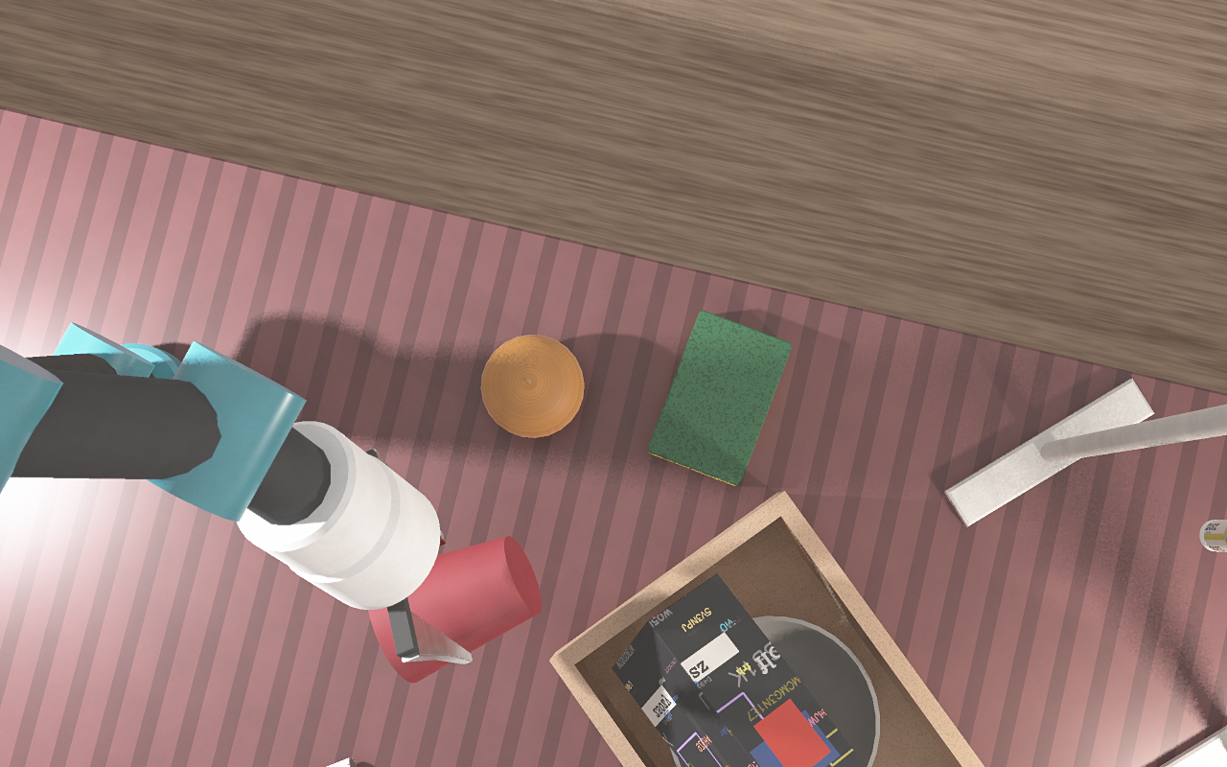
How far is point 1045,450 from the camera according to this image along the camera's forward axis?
1.170 metres

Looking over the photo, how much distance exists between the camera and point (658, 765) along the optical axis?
1.180 m

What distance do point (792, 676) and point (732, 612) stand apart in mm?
55

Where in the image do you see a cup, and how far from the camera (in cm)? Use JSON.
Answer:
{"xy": [467, 600], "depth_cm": 98.8}

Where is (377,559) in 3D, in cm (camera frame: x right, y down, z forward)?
(-12.6, 9.4, 86.8)

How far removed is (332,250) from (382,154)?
762mm

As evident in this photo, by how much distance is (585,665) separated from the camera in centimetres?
118.6

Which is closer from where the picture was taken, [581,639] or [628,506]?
[581,639]

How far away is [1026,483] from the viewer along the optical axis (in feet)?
3.880

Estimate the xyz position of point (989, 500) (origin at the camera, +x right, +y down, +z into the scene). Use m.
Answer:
(0.274, 0.085, 1.182)

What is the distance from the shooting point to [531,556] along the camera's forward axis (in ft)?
3.931

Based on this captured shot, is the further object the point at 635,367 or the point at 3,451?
the point at 635,367

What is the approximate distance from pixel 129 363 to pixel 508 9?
3.341 feet

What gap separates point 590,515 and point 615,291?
0.167 meters

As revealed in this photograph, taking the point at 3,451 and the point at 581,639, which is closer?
the point at 3,451

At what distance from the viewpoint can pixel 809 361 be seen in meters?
1.206

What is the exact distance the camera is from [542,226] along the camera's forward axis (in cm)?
194.8

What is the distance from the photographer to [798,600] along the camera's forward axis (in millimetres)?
1188
